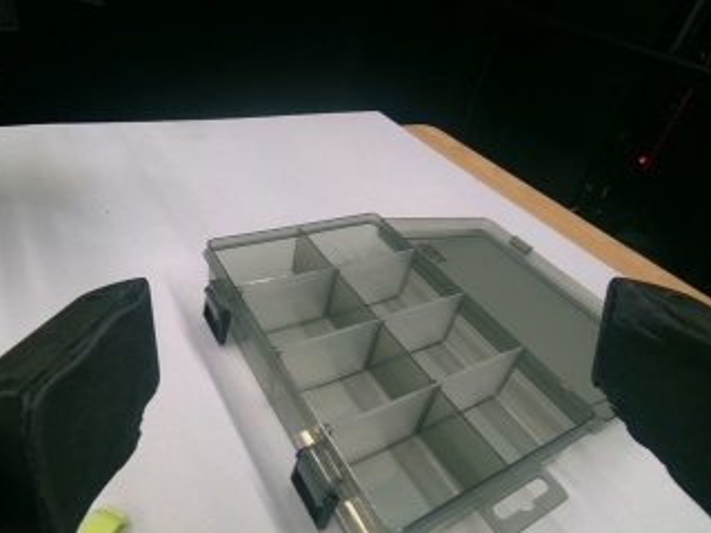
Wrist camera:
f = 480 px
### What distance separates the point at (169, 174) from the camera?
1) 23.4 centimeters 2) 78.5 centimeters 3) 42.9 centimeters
3

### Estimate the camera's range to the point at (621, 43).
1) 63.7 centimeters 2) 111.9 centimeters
2

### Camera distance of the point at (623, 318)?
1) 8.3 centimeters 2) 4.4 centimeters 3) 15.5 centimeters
1

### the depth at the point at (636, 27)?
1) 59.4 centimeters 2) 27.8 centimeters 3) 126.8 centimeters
3

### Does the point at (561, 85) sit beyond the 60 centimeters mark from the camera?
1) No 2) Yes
2

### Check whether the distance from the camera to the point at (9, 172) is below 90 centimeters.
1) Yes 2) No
1

